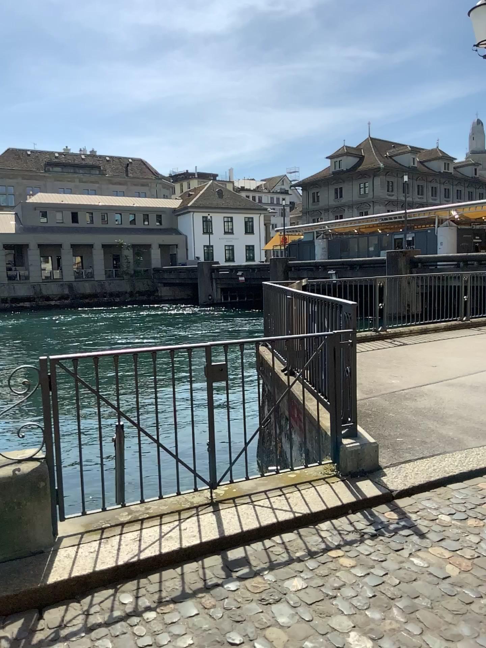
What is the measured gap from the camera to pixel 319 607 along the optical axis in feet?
7.85

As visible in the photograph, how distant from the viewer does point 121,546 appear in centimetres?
301

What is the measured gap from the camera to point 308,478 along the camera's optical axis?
377cm

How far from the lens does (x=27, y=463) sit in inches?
115

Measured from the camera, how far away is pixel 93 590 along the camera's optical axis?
267 centimetres

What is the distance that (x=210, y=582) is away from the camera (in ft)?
8.69

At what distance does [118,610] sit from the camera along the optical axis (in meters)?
2.49

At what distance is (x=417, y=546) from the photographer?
2828 millimetres

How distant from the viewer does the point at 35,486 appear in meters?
2.94

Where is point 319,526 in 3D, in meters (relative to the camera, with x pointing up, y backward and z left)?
(-1.19, -3.15, -0.44)

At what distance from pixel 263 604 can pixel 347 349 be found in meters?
2.04

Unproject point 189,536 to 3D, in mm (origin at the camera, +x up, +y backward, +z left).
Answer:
(-1233, -3098, 311)

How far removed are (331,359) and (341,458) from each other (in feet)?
2.35

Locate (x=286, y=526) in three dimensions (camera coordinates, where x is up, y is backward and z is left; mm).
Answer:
(-1204, -3174, -248)
